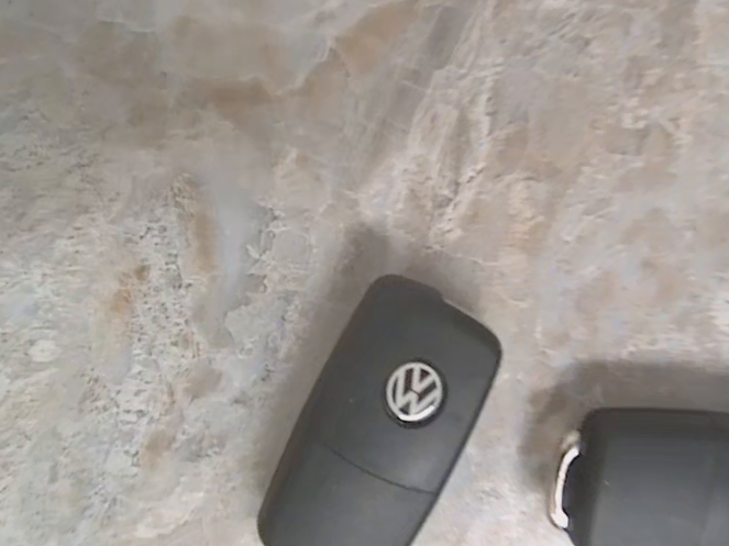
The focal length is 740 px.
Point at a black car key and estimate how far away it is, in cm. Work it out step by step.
Location: (397, 398)
Endpoints: (302, 409), (446, 481)
Size in pixels = √((446 - 302)² + (481 - 409)²) = 161 px
Physical size ≈ 3.3 cm
Depth = focal length · physical size / size in pixels = 740 · 3.3 / 161 = 15.2 cm
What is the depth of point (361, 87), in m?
0.15
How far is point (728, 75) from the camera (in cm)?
16.2
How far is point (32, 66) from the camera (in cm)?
14.6
